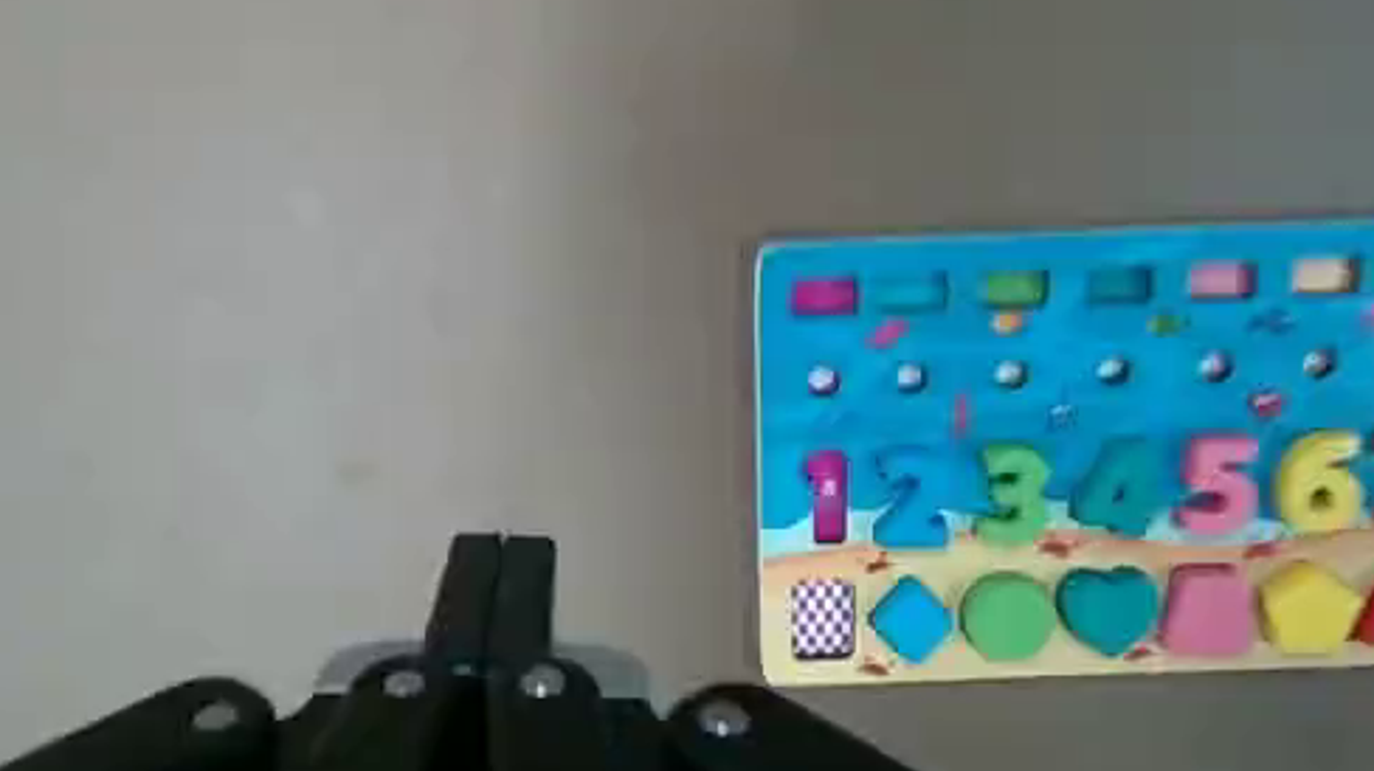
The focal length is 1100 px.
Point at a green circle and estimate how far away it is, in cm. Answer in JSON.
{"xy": [1006, 617], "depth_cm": 42.2}
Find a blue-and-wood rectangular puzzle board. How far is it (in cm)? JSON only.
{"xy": [1082, 451], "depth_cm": 41.6}
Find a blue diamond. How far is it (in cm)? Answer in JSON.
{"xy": [913, 620], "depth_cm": 42.5}
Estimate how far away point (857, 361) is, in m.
0.41
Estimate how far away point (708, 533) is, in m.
0.42
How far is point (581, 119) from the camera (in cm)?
39.9
